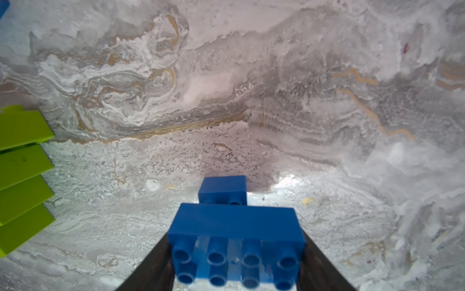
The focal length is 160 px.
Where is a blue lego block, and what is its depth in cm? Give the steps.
Location: (243, 244)
Edge pixels: (169, 242), (303, 250)
Size in pixels = √((303 - 169)² + (250 - 242)²) = 134 px
Actual size ≈ 6.3 cm
Distance = focal length × actual size / size in pixels = 160 × 6.3 / 134 = 7.5 cm
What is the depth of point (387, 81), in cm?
10.0
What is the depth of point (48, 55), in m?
0.105
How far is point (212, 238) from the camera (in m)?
0.076
